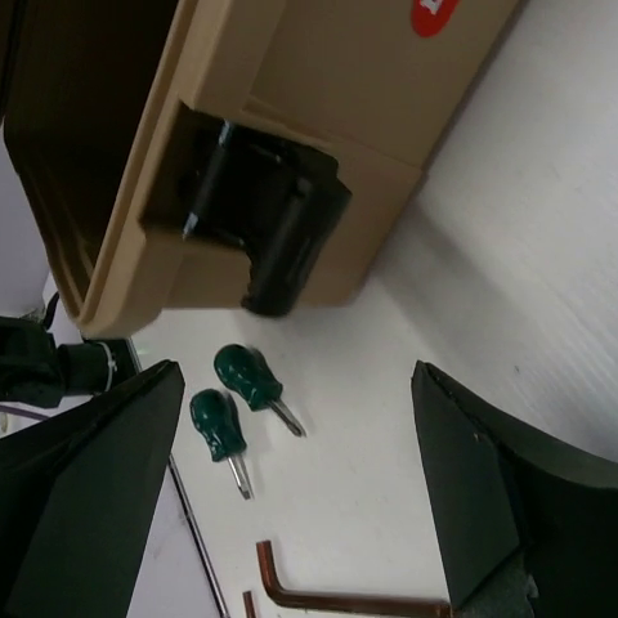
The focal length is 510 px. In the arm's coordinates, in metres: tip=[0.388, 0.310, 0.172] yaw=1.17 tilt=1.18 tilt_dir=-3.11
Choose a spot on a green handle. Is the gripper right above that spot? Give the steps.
Green handle: pixel (213, 408)
Spot straight below the gripper: (523, 373)
Gap right in the image: about -0.256 m
Gap up in the image: about -0.030 m
Image right, in the arm's axes = (cos(yaw), sin(yaw)) = (cos(1.17), sin(1.17)) = (0.390, 0.921)
Image up, in the arm's axes = (-sin(yaw), cos(yaw)) = (-0.921, 0.390)
Move = gap right * image right + gap up * image up = -0.256 * (0.390, 0.921) + (-0.030) * (-0.921, 0.390) = (-0.072, -0.247) m
New position = tip + move = (0.388, 0.310) + (-0.072, -0.247) = (0.316, 0.063) m
Length of the move = sqrt((-0.072)^2 + (-0.247)^2) = 0.257 m
Lined up (within 0.02 m)? 0.257 >= 0.02, so no
